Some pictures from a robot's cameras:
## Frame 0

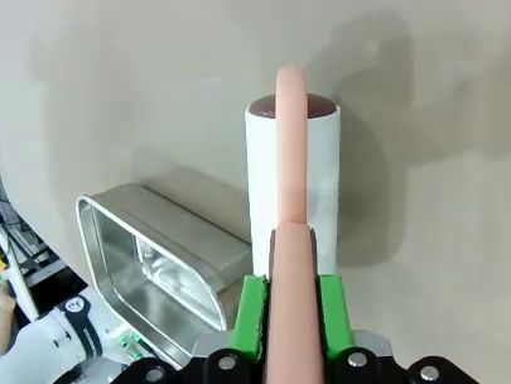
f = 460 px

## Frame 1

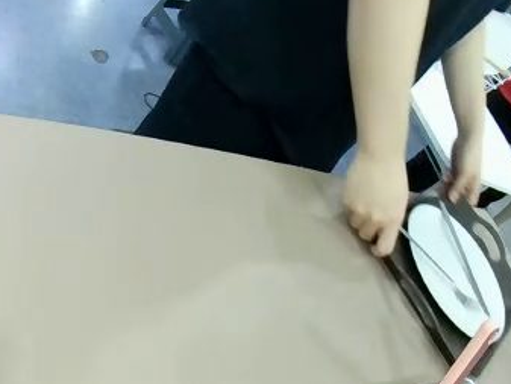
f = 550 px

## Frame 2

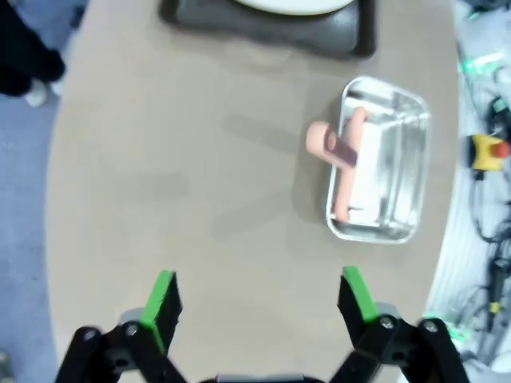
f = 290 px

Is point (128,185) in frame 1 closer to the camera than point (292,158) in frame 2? no
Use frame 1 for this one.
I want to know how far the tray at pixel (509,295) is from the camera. 38.5 in
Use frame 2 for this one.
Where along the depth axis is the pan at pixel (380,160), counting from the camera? 14.5 in
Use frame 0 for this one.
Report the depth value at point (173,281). 16.9 in
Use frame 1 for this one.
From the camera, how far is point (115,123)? 71.5 in
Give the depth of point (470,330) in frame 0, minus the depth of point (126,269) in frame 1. -11.2 in
